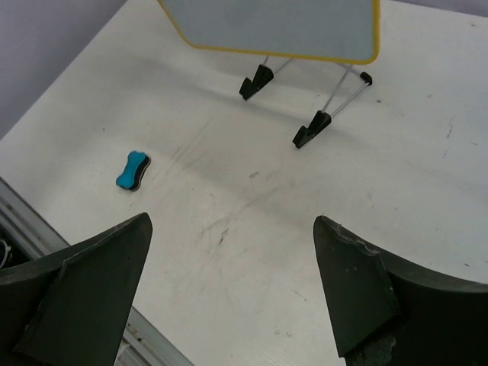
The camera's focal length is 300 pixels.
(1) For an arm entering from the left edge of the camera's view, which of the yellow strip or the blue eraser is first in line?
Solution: the blue eraser
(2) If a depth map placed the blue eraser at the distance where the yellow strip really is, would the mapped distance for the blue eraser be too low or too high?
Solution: too low
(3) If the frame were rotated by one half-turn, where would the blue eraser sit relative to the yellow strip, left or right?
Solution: right
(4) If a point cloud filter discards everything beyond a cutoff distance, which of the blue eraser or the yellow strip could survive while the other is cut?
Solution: the yellow strip
